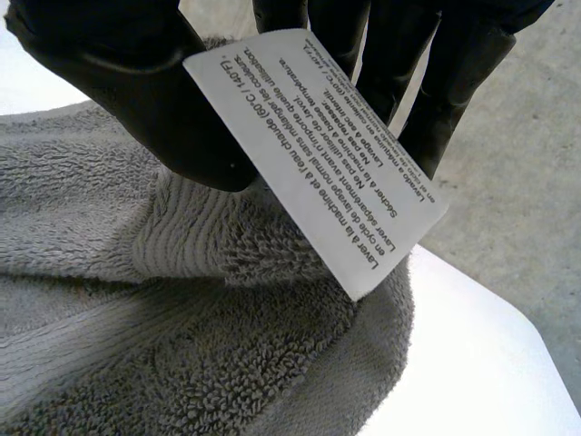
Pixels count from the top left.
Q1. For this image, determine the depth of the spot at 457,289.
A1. 53.5 centimeters

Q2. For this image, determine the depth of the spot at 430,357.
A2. 38.3 centimeters

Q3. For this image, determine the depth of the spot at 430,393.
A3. 34.1 centimeters

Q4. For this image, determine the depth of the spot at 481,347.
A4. 43.8 centimeters

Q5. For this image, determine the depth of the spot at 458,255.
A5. 58.4 centimeters

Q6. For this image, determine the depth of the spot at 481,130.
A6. 51.8 centimeters

